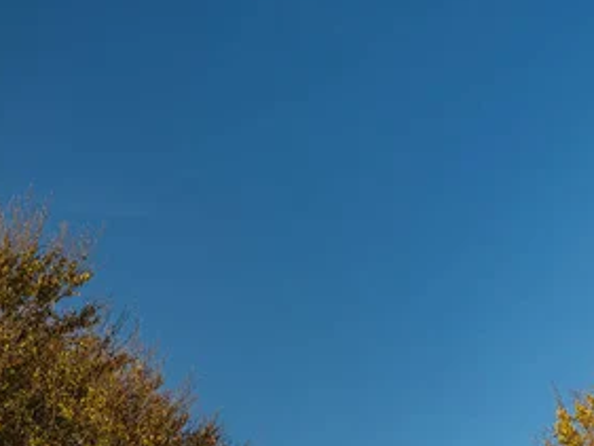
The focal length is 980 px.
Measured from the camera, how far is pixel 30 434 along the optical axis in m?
28.6

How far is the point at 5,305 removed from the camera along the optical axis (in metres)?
31.5

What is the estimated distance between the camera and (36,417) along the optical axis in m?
29.7

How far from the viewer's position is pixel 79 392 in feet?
106

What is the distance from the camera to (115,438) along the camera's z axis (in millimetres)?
29168

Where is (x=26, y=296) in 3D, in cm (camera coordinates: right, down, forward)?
(-863, 235, 3229)

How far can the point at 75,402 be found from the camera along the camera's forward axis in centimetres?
2960

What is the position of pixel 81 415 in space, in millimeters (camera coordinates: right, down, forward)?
(-6166, 5519, 29005)

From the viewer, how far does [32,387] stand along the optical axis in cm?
2892

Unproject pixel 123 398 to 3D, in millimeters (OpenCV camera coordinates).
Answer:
(-5703, 5797, 33277)

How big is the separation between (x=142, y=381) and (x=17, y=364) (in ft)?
30.8

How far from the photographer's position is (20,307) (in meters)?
32.1

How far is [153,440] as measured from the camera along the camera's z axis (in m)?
30.7
